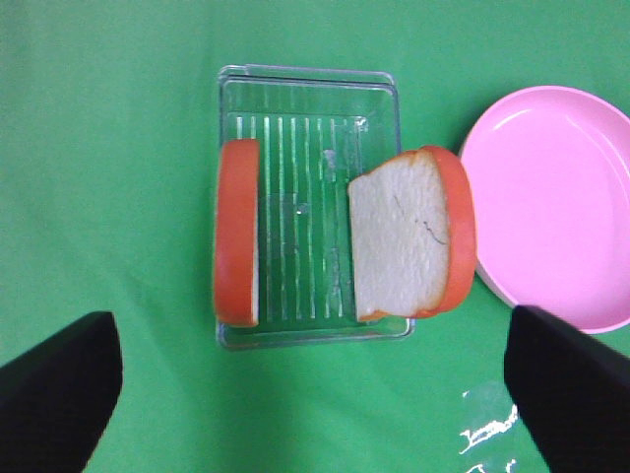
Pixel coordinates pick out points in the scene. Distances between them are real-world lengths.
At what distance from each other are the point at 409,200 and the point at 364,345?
0.134 m

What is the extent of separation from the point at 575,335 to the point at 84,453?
0.105m

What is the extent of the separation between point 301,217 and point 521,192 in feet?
0.649

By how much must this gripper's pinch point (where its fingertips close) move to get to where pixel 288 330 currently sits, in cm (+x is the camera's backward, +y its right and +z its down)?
(-24.6, -1.8, 5.6)

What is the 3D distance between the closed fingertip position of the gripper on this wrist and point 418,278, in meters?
0.180

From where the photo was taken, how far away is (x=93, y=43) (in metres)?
0.378

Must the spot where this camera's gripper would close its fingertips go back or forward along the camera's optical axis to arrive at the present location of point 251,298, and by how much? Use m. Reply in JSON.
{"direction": "forward", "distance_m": 0.126}

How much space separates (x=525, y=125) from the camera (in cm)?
44.2

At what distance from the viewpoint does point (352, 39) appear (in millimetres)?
430

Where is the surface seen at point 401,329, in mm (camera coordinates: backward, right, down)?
(-342, 62, 81)

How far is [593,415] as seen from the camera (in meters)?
0.089

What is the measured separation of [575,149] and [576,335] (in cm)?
40.7

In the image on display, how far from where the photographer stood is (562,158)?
44.7 centimetres

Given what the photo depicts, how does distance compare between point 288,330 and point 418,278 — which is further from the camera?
point 288,330

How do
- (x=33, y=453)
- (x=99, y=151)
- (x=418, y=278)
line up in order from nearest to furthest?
(x=33, y=453), (x=418, y=278), (x=99, y=151)

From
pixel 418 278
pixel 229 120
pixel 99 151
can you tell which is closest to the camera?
pixel 418 278

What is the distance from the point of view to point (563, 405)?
3.87 inches

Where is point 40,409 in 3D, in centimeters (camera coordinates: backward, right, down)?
(-8.8, -4.9, 3.5)

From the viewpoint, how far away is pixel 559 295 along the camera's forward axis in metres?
0.415

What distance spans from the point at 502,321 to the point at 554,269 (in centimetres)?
6.8

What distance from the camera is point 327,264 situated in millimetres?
383

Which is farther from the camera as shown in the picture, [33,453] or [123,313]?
[123,313]

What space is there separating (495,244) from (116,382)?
355 millimetres

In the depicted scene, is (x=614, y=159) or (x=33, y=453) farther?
(x=614, y=159)

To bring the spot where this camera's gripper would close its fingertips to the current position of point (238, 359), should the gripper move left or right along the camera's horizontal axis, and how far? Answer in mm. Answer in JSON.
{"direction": "left", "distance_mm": 54}

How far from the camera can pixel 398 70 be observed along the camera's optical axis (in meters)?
0.434

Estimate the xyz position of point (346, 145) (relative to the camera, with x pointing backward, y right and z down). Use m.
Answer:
(-0.407, 0.028, -0.058)
